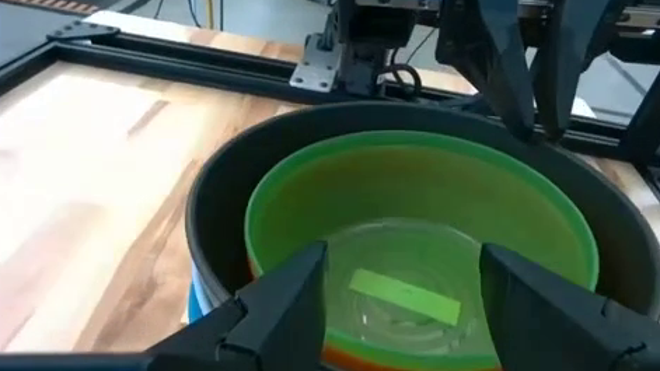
The lime green bowl @ (x=408, y=196) is where the black bowl @ (x=301, y=123) has to end up. Which way does it move, left or right?
A) right
B) left
A
Which direction in the image, down or up, should the black bowl @ (x=301, y=123) be moved toward the lime green bowl @ (x=408, y=196)?
A) up
B) down
B
